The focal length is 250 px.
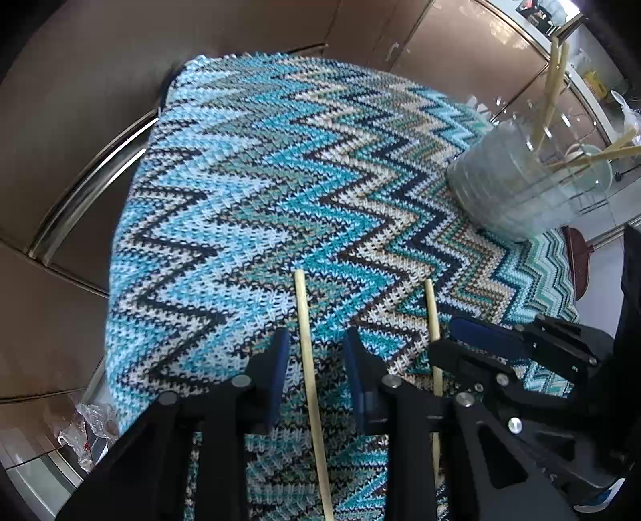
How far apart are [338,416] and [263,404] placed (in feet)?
0.235

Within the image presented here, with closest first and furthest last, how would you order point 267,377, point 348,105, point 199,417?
point 199,417, point 267,377, point 348,105

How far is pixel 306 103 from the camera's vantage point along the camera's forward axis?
181 millimetres

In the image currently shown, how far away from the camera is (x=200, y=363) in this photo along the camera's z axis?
11.3 centimetres

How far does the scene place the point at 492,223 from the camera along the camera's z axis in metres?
0.183

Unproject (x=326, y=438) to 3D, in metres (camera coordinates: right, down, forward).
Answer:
(0.005, 0.096, 0.117)

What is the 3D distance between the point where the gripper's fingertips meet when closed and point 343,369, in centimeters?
2.7

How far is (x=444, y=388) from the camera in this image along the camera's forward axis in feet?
0.464

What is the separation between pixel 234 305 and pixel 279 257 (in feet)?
0.123

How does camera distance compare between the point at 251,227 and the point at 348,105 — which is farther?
the point at 348,105

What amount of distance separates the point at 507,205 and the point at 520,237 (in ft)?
0.243

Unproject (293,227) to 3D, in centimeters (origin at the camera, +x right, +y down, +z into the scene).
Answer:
(-1.4, -2.6, 14.7)

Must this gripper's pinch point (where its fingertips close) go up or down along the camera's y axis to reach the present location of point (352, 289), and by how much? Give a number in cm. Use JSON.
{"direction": "up", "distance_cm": 2.3}

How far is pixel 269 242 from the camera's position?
0.140 m

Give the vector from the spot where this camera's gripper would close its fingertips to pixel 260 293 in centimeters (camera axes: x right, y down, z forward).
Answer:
(-3.1, -2.2, 0.1)

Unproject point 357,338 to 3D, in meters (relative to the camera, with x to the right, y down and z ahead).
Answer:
(0.019, 0.032, 0.110)

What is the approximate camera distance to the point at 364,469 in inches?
4.53

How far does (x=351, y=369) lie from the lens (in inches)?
3.59

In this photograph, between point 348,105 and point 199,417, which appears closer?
point 199,417

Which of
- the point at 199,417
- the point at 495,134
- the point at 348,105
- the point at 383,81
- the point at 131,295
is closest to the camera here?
the point at 199,417

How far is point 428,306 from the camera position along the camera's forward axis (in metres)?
0.153

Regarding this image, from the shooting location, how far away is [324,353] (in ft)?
0.431

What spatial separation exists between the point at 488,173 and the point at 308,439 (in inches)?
8.90

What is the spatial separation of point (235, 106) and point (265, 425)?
0.215 metres

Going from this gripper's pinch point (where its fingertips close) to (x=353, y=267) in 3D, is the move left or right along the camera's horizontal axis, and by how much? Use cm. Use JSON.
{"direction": "right", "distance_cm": 2.2}

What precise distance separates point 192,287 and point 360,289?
97mm
